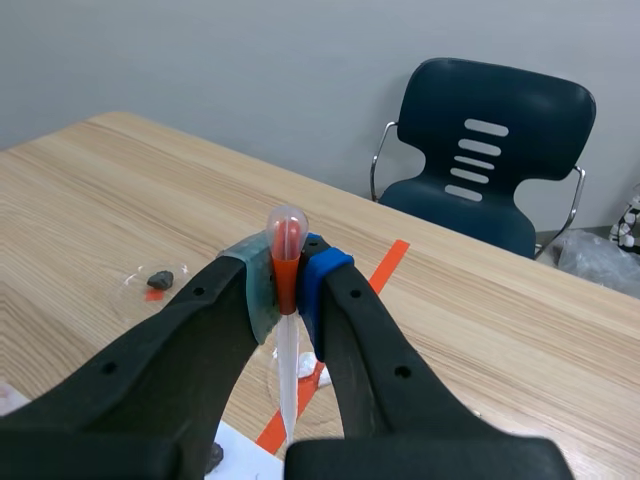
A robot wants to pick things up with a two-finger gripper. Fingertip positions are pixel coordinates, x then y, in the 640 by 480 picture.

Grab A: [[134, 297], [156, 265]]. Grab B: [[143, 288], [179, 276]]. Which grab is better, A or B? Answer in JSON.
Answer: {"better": "B", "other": "misses"}

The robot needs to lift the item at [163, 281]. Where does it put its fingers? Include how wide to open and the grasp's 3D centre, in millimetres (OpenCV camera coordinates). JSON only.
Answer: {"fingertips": [[140, 291], [183, 277]], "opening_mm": 49, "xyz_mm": [-193, 54, 459]}

